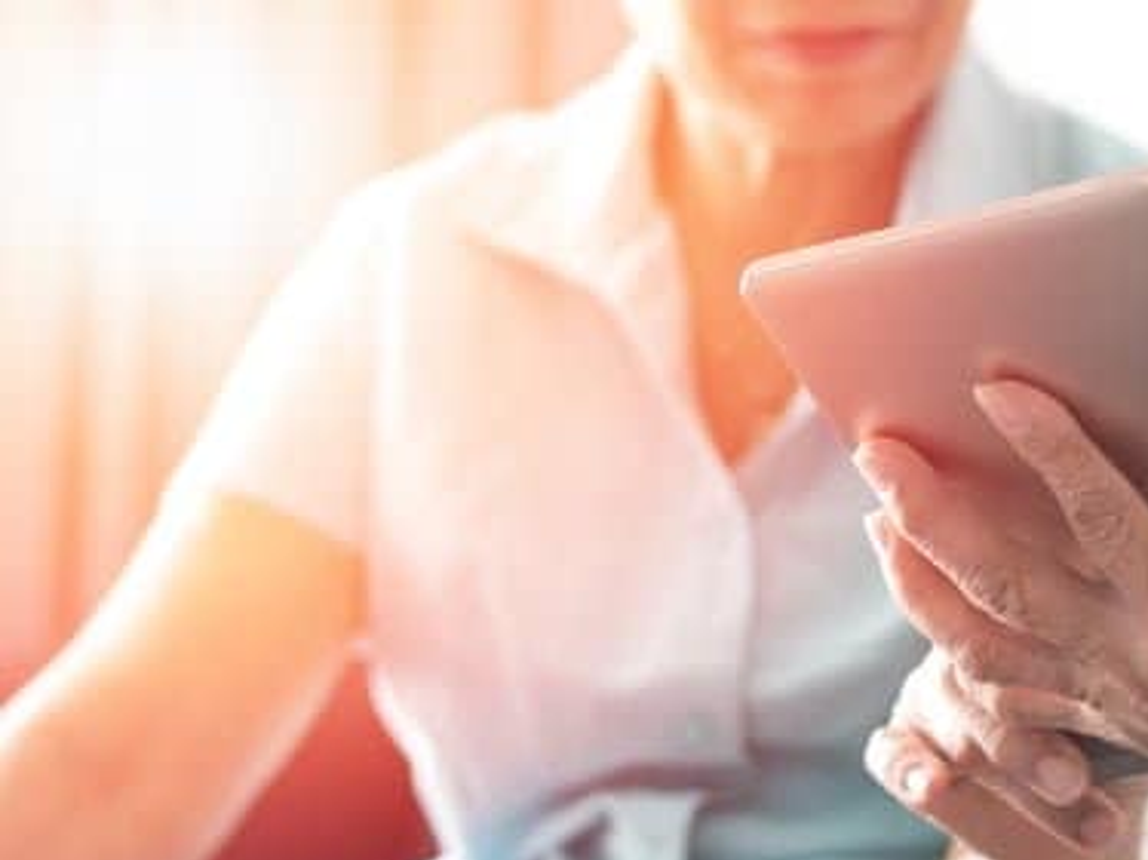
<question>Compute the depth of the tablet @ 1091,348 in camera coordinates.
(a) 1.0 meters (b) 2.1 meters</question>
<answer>(a) 1.0 meters</answer>
